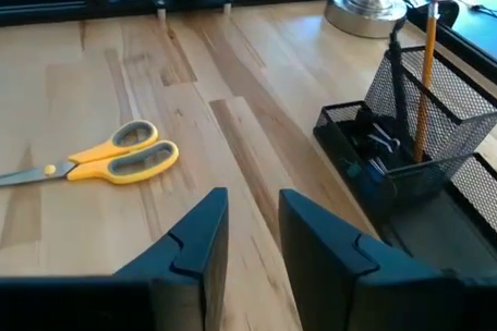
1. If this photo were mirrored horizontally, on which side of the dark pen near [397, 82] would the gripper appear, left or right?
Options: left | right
right
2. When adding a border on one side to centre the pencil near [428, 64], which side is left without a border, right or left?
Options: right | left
left
